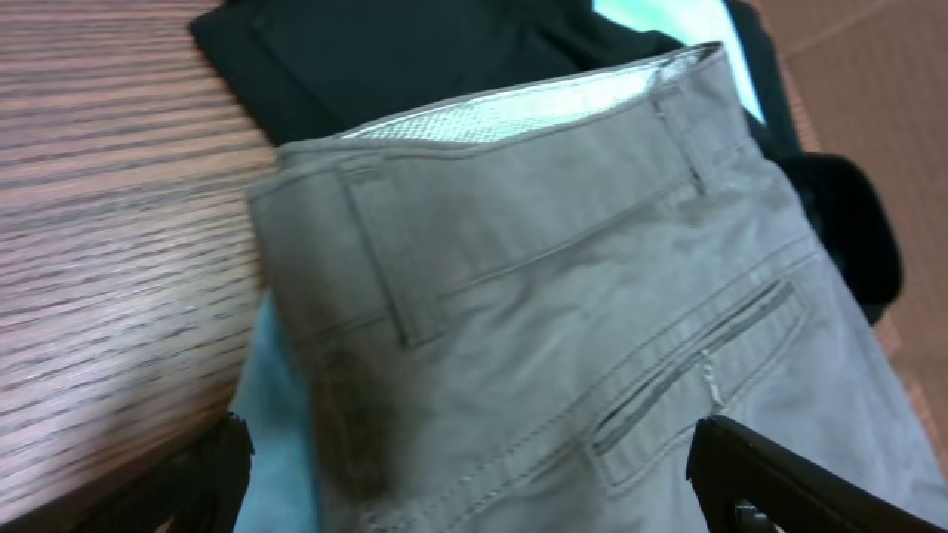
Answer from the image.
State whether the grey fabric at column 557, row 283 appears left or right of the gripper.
With the gripper as reference, the grey fabric at column 557, row 283 sits to the right.
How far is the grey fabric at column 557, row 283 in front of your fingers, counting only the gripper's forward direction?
Along the tool axis, the grey fabric at column 557, row 283 sits beyond the tool tip by 5.6 centimetres.
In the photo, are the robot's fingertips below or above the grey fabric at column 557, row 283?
In the photo, the robot's fingertips are below the grey fabric at column 557, row 283.
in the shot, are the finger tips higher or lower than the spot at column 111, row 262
In the shot, the finger tips appear lower than the spot at column 111, row 262.
